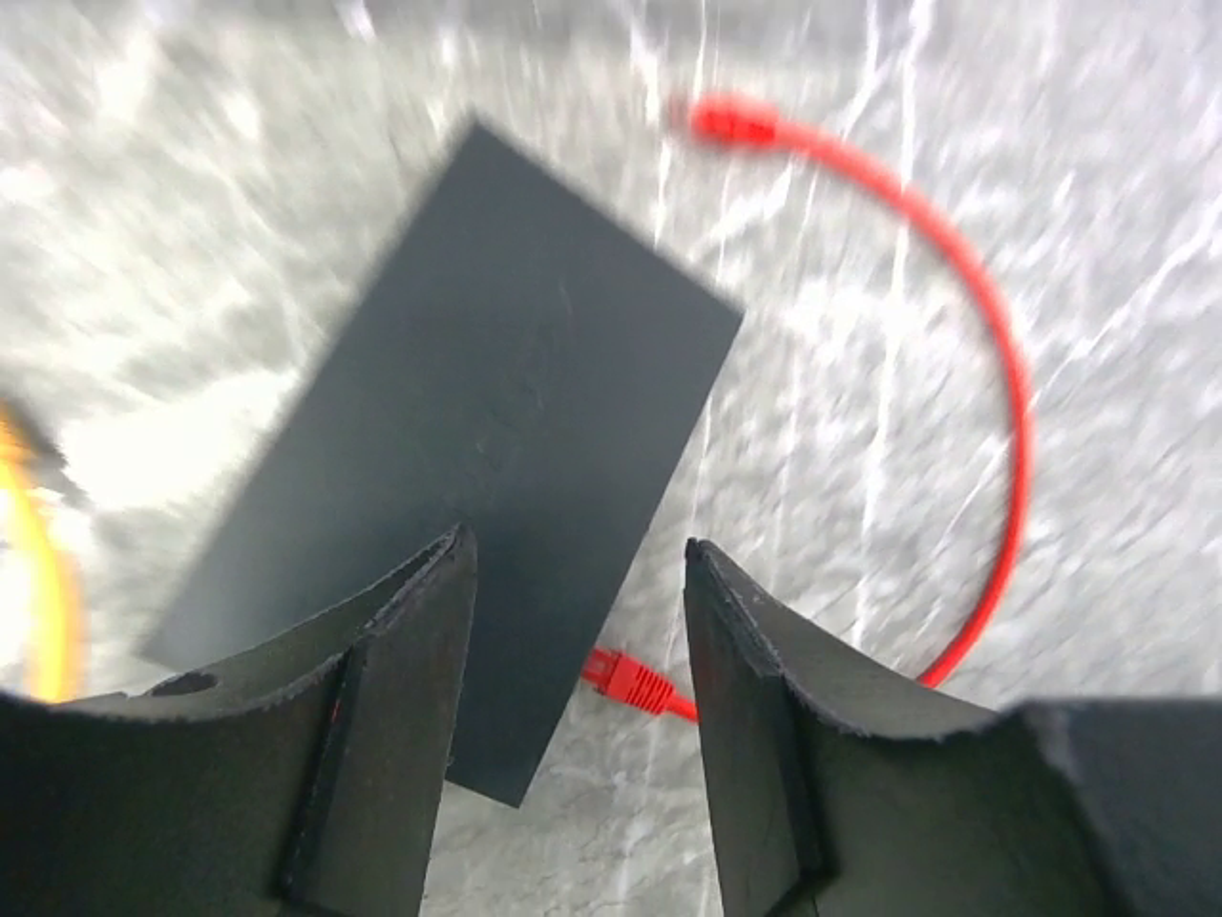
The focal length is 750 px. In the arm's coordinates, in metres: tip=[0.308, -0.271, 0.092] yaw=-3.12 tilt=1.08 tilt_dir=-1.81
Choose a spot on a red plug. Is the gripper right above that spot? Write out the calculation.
Red plug: pixel (617, 677)
Spot straight below the gripper: (500, 554)
Offset right in the picture ~ 0.038 m
Offset up in the picture ~ -0.034 m
Picture right, in the arm's axes = (cos(yaw), sin(yaw)) = (cos(-3.12), sin(-3.12)) = (-1.000, -0.022)
Picture up, in the arm's axes = (-sin(yaw), cos(yaw)) = (0.022, -1.000)
Move = offset right * picture right + offset up * picture up = 0.038 * (-1.000, -0.022) + (-0.034) * (0.022, -1.000) = (-0.039, 0.033) m
New position = tip + move = (0.308, -0.271) + (-0.039, 0.033) = (0.269, -0.238) m
Length of the move = sqrt((-0.039)**2 + 0.033**2) = 0.051 m
Lined up (within 0.02 m)? 0.051 >= 0.02, so no
